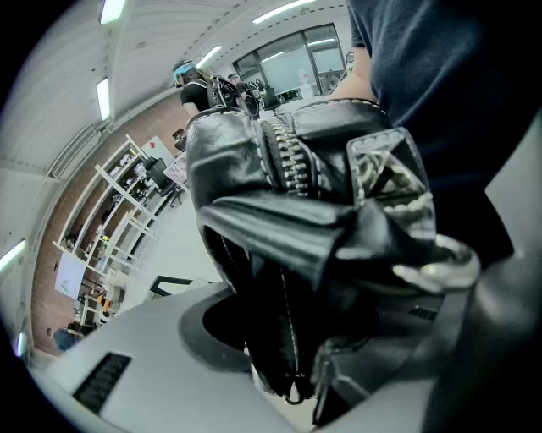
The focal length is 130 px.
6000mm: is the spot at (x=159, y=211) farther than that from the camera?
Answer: no
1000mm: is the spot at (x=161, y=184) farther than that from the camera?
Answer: yes
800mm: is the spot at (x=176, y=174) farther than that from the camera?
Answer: yes
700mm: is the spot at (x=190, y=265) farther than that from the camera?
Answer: yes
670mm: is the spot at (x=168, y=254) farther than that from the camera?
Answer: yes
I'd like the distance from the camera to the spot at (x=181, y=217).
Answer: ~207.6cm
